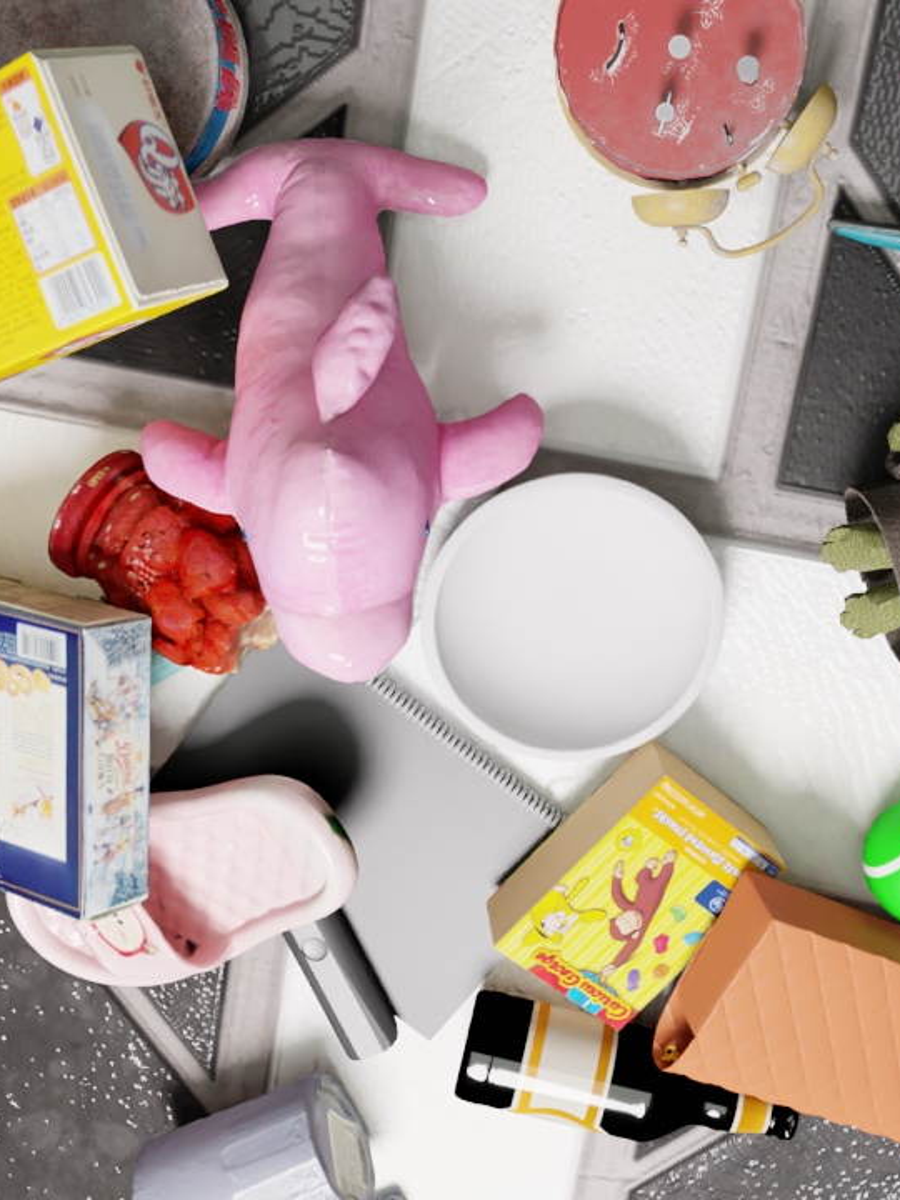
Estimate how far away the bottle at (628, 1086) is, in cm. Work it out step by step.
Endpoints: (465, 1042), (800, 1122)
Actual size ~ 18.4 cm
Apparent size = sqrt((800 - 465)**2 + (1122 - 1042)**2) = 344 px
Focal length ~ 1530 px
Distance from the camera = focal length * actual size / apparent size = 1530 * 18.4 / 344 = 81.8 cm
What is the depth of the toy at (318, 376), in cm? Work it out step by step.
Endpoints: (342, 139), (342, 680)
Actual size ~ 23.9 cm
Apparent size = 680 - 139 = 541 px
Distance from the camera = focal length * actual size / apparent size = 1530 * 23.9 / 541 = 67.6 cm
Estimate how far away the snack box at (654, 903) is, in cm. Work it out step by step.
Endpoints: (722, 792), (537, 979)
Actual size ~ 13.6 cm
Apparent size = sqrt((722 - 537)**2 + (979 - 792)**2) = 263 px
Distance from the camera = focal length * actual size / apparent size = 1530 * 13.6 / 263 = 79.1 cm
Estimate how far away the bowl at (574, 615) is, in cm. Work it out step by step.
Endpoints: (427, 615), (724, 615)
Actual size ~ 14.9 cm
Apparent size = 724 - 427 = 297 px
Distance from the camera = focal length * actual size / apparent size = 1530 * 14.9 / 297 = 76.8 cm
